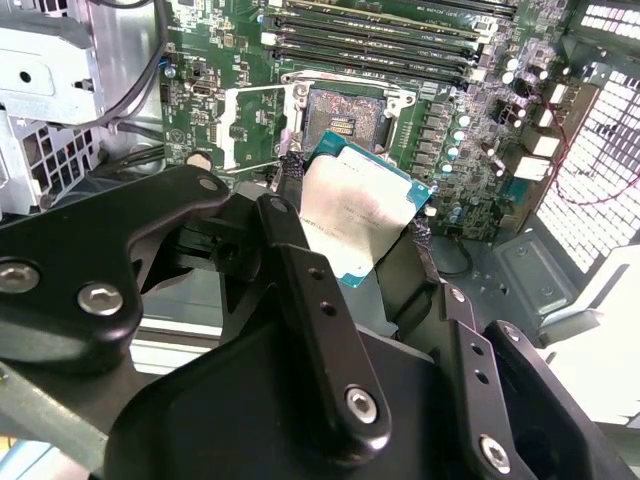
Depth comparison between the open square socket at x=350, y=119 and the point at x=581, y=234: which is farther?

The open square socket at x=350, y=119 is the more distant one.

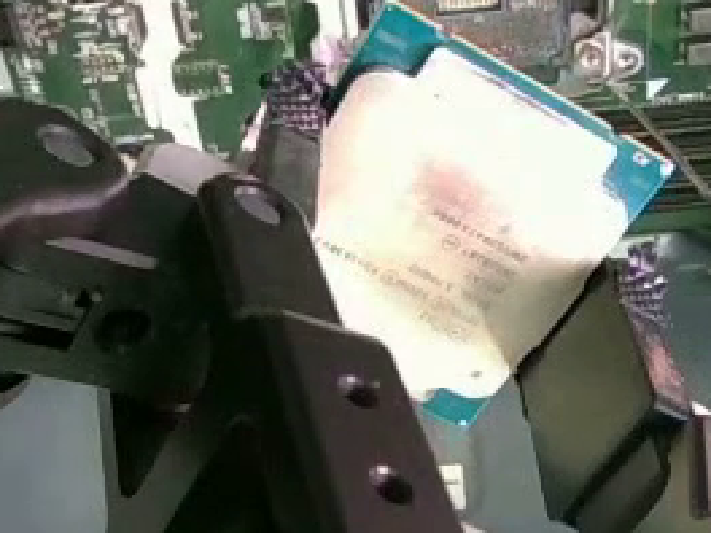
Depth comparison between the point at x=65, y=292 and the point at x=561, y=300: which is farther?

The point at x=561, y=300 is the more distant one.

